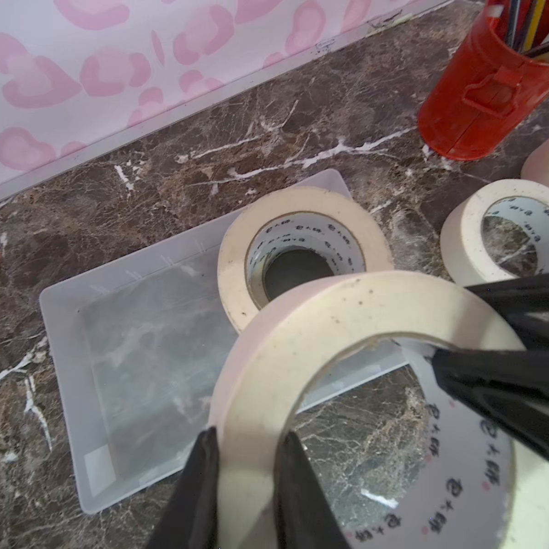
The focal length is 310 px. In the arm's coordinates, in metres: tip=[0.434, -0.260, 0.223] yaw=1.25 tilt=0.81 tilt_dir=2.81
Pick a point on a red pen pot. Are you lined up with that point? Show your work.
Red pen pot: at (491, 86)
Spot straight below the gripper: (250, 446)
Error right in the picture ≈ 0.213 m
Error up in the picture ≈ 0.247 m
Picture right, in the arm's axes = (cos(yaw), sin(yaw)) = (cos(1.25), sin(1.25)) = (0.315, 0.949)
Picture up, in the arm's axes = (-sin(yaw), cos(yaw)) = (-0.949, 0.315)
Move = error right × picture right + error up × picture up = 0.213 × (0.315, 0.949) + 0.247 × (-0.949, 0.315) = (-0.167, 0.280) m
New position = tip + move = (0.434, -0.260) + (-0.167, 0.280) = (0.267, 0.020) m
Length of the move = √((-0.167)² + 0.280²) = 0.326 m
Lined up (within 0.02 m)? 0.326 ≥ 0.02, so no
